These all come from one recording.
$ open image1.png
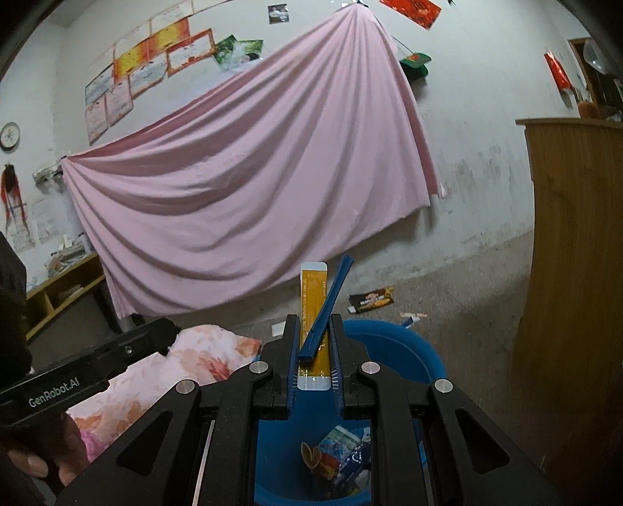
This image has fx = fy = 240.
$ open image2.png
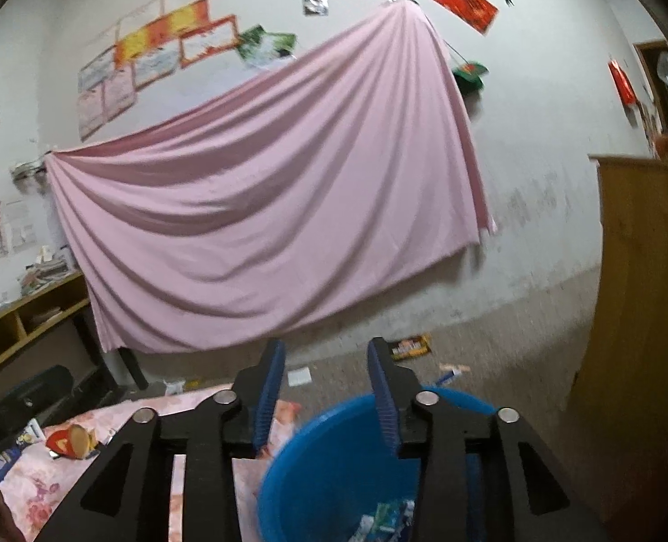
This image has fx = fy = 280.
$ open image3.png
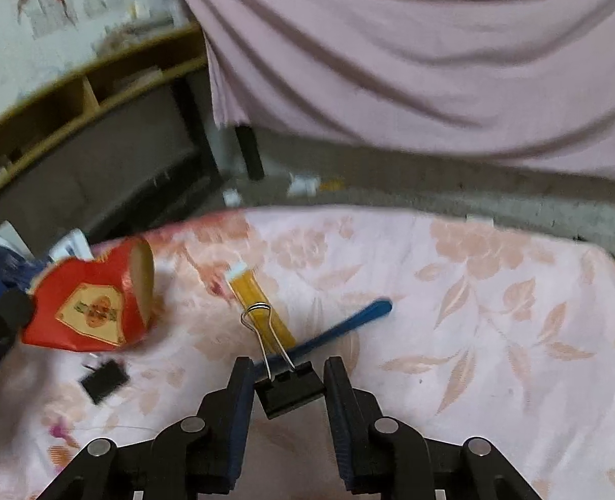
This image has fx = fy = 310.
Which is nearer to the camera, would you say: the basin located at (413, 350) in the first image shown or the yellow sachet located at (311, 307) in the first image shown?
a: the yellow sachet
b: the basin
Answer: a
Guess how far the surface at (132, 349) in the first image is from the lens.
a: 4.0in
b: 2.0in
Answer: a
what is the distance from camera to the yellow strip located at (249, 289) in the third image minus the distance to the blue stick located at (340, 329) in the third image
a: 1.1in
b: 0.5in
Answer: a
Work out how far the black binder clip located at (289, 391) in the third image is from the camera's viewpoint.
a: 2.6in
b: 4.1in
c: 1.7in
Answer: b
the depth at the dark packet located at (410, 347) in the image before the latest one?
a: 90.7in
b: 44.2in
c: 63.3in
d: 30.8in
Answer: b
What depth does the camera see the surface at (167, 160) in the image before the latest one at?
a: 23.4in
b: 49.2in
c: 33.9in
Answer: c
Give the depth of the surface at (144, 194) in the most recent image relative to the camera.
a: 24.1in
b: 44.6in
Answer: b
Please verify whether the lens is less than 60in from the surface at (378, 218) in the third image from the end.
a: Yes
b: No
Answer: a
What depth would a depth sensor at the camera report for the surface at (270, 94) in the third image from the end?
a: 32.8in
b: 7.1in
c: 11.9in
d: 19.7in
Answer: a
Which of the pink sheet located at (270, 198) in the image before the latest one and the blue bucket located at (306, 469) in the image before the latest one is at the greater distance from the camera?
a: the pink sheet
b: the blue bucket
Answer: a
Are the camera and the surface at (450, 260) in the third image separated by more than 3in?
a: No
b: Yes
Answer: b
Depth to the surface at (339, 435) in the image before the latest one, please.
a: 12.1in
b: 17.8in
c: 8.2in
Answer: a
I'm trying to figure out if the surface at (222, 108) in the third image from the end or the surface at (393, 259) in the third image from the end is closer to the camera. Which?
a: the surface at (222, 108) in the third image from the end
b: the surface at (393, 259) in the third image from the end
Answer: a
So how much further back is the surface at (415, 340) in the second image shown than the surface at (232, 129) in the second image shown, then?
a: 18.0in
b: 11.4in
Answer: b
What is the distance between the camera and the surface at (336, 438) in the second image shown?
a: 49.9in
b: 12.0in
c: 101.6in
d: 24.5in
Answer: b
